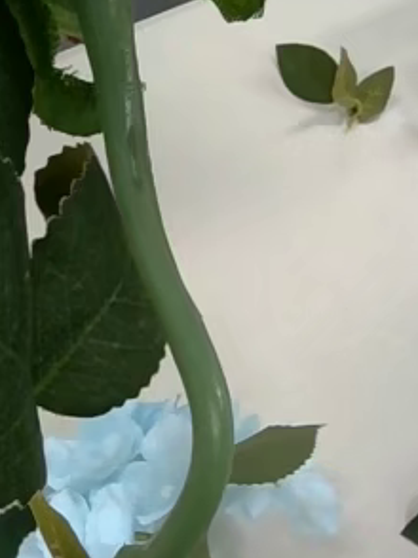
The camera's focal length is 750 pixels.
Q1. Depth check: which is nearer the camera, point <105, 467> or point <280, 232>?
A1. point <105, 467>

Q2. Can you tell me which is farther away, point <261, 84> or point <325, 390>?
A2. point <261, 84>

Q3. Let me know the depth of point <272, 240>. I need it in millimetres. No need to be exact.
A3. roughly 558 mm

Q4. How distant is point <382, 188> from point <272, 240> (millimetres)? No need to be exact.
A4. roughly 120 mm

Q5. Between point <105, 467> and point <280, 232>, what's the distance (millimetres)? No need to be exact.
A5. roughly 265 mm

